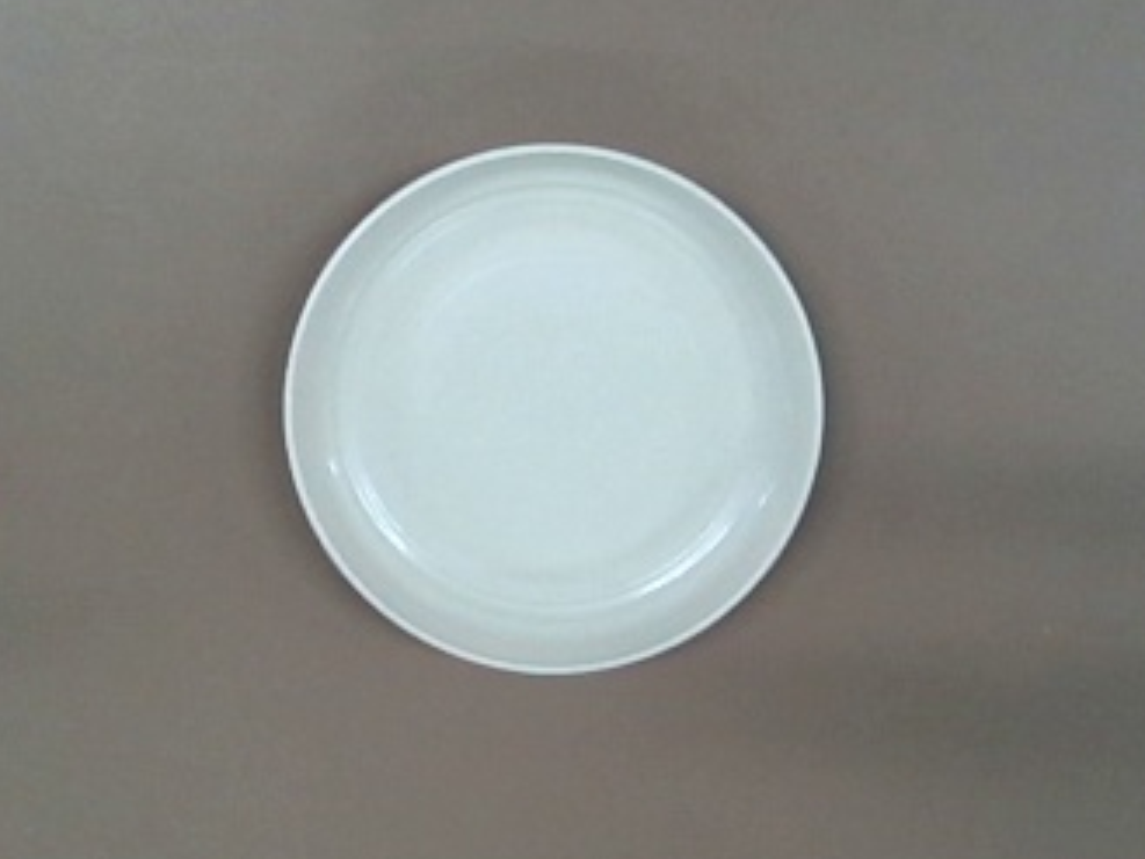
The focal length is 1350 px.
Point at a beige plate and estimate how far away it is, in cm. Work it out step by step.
Location: (558, 405)
Opposite edges: (283, 410), (823, 410)
Size in pixels = 823 - 283 = 540 px
True size ≈ 19.9 cm
Depth = focal length · true size / size in pixels = 1350 · 19.9 / 540 = 49.7 cm
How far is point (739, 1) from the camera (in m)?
0.485
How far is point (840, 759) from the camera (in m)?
0.549
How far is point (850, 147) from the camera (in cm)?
49.5
